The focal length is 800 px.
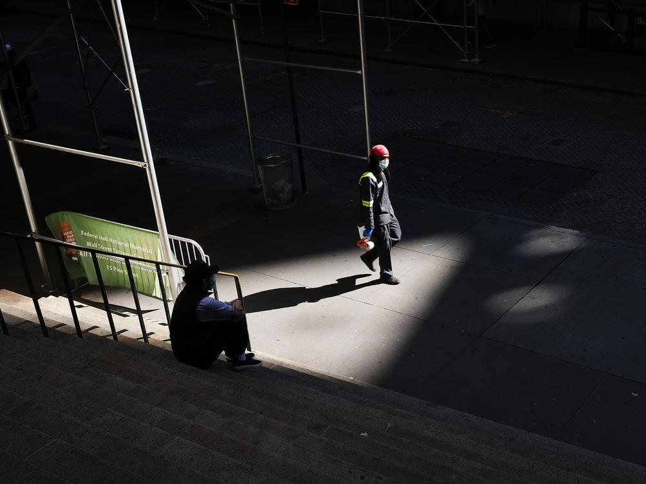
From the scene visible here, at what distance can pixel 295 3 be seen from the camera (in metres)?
17.3

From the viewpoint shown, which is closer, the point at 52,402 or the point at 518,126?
the point at 52,402

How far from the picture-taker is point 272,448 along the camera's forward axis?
18.4 feet

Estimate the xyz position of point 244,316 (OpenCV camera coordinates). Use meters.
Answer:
(-0.72, 0.68, 7.32)

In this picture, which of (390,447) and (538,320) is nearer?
(390,447)

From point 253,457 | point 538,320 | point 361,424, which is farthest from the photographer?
point 538,320

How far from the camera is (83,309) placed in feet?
30.0

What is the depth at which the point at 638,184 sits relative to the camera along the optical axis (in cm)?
1212

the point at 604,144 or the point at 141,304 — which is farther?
the point at 604,144

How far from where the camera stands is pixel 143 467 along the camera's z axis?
505 cm

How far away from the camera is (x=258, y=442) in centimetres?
569

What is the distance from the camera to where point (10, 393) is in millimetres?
5999

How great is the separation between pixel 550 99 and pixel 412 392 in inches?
400

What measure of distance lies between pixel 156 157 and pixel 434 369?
8.19 metres

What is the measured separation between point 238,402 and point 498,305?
386 centimetres

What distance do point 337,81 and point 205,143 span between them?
438 cm

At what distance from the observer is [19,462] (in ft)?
16.3

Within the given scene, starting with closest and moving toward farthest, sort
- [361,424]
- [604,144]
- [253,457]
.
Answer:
[253,457], [361,424], [604,144]

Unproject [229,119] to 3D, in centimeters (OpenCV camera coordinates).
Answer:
(-196, -255, 1667)

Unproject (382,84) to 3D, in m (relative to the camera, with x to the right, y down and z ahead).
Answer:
(1.35, -3.58, 18.19)

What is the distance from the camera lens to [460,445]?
20.5ft

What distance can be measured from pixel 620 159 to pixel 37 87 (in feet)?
47.2

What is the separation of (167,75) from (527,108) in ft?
30.2
